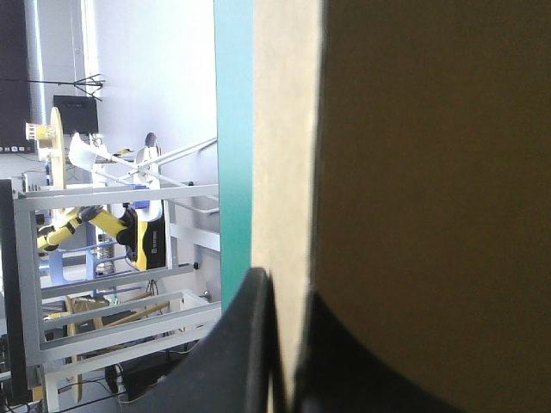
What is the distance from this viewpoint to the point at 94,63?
507.4 cm

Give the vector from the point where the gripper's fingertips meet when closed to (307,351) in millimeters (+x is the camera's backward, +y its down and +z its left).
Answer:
(45, -2, -5)

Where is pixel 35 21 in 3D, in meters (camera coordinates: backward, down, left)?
(-4.813, -1.831, 2.646)

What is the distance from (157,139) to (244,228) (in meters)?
3.067

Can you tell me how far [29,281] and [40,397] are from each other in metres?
0.451

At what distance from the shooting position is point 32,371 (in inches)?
59.15

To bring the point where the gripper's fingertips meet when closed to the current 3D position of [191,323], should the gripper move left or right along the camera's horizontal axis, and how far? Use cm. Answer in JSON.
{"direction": "left", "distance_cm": 36.4}

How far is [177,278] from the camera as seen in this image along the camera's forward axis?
308.9cm

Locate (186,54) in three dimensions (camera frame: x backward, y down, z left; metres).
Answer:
(-2.852, -0.874, 0.574)

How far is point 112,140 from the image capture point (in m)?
4.605

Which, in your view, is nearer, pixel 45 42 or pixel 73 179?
pixel 73 179

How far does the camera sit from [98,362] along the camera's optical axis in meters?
1.668

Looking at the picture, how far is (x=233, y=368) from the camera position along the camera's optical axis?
0.070 m

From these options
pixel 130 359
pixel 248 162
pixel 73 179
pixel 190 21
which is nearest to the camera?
pixel 248 162

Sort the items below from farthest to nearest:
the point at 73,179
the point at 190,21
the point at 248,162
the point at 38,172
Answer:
the point at 38,172 > the point at 73,179 > the point at 190,21 > the point at 248,162

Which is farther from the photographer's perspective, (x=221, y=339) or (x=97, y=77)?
(x=97, y=77)

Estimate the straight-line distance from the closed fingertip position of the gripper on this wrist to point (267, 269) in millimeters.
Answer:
12

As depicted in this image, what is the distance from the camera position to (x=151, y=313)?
2877 mm

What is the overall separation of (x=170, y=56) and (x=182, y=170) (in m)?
0.850

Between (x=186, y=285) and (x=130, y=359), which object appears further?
(x=186, y=285)

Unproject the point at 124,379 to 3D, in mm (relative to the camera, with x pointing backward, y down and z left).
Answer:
(-1792, 813, 617)

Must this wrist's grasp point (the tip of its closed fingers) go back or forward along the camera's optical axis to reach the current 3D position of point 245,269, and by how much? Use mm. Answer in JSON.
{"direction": "forward", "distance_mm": 415}

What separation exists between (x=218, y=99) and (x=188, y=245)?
97.07 inches

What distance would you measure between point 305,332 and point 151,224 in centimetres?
291.7

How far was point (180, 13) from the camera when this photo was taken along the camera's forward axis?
2.885 metres

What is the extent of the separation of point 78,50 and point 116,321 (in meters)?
3.646

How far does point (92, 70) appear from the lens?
510.3 centimetres
